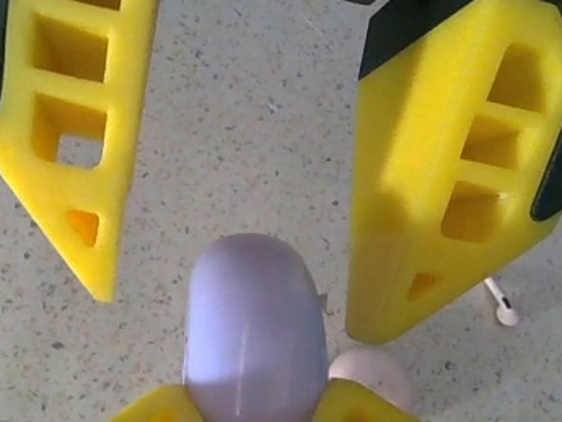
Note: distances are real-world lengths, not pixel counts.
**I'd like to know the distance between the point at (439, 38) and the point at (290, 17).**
321 millimeters

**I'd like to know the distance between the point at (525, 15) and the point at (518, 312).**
344 millimeters

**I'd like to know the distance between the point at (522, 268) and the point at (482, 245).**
337 millimeters

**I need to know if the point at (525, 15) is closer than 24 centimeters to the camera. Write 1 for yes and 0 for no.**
1

